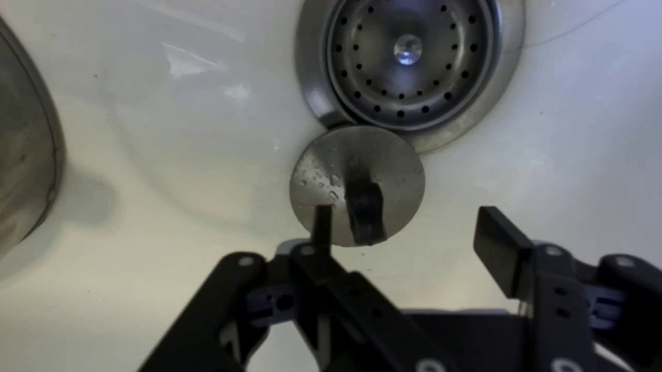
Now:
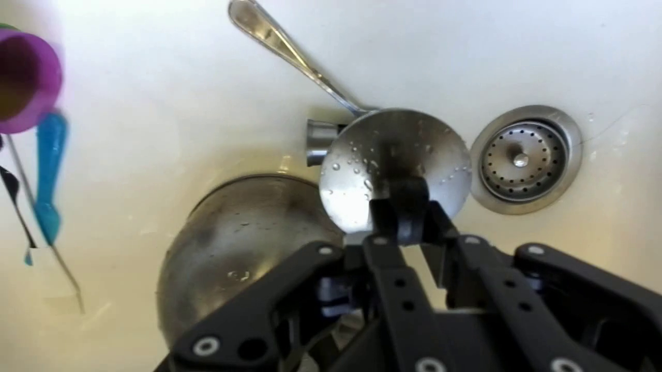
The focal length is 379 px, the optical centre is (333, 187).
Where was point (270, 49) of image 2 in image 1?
out of view
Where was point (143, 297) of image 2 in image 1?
out of view
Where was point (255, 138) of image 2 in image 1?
out of view
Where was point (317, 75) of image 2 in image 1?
out of view
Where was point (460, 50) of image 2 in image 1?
out of view
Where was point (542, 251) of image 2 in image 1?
on the gripper
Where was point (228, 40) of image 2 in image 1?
out of view
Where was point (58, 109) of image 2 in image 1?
out of view
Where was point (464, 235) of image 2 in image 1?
on the gripper
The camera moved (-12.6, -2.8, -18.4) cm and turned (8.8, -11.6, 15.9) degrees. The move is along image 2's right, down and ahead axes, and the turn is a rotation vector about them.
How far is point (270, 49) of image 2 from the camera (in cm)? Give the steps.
Same point in image 1: out of view, so can't triangulate
Depth ~ 31.6 cm
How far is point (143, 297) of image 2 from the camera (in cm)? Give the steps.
Same point in image 1: out of view, so can't triangulate
Depth ~ 41.7 cm
